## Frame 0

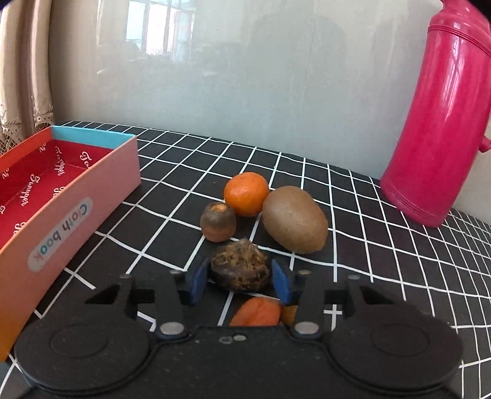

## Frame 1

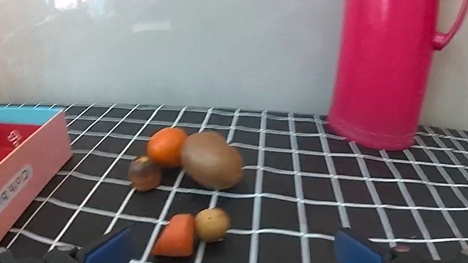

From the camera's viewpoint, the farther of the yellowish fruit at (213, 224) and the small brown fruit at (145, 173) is the small brown fruit.
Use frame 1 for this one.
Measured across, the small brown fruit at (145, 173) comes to 3 cm.
